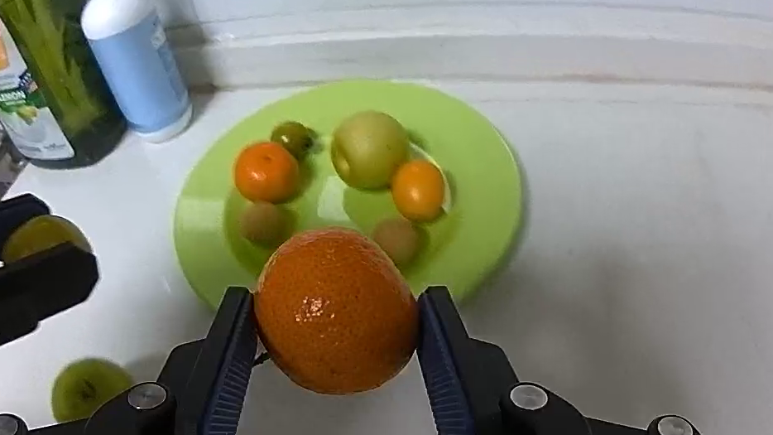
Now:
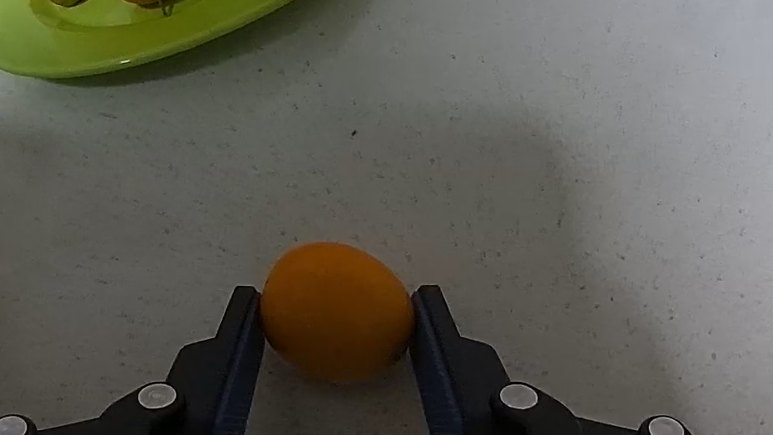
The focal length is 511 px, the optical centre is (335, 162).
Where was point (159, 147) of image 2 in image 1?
[340, 400]
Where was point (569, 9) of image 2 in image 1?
[651, 312]
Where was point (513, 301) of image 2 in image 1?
out of view
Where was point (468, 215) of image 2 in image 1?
out of view
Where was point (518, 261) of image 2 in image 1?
out of view
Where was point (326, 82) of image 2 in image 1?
hidden
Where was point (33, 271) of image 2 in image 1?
out of view
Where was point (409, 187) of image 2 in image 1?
out of view
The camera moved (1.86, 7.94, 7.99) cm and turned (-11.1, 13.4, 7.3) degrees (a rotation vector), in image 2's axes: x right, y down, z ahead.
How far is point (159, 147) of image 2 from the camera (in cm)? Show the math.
In image 1: (340, 400)
Lens distortion: too large to triangulate
Estimated depth ≈ 17.0 cm
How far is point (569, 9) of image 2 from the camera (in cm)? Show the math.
In image 1: (651, 312)
Lens distortion: too large to triangulate
Estimated depth ≈ 19.7 cm
